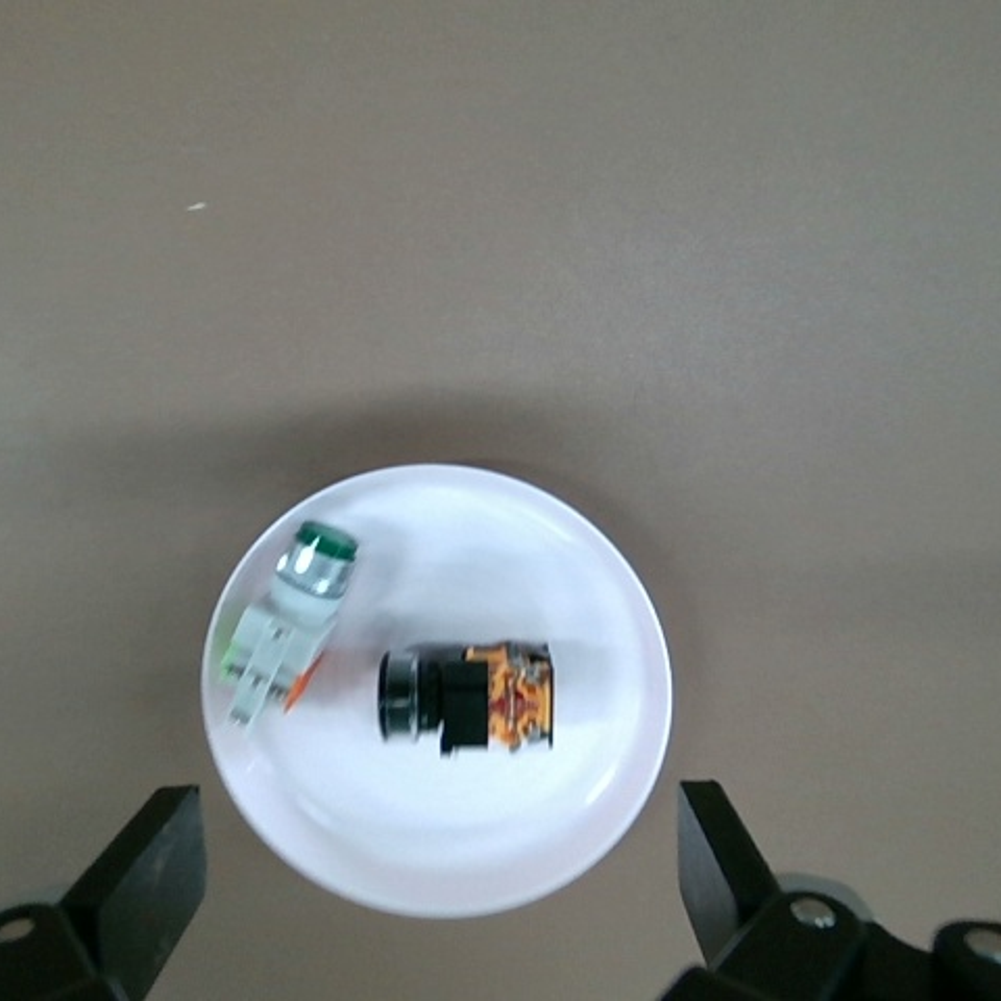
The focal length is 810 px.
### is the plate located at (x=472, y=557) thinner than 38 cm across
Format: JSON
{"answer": true}

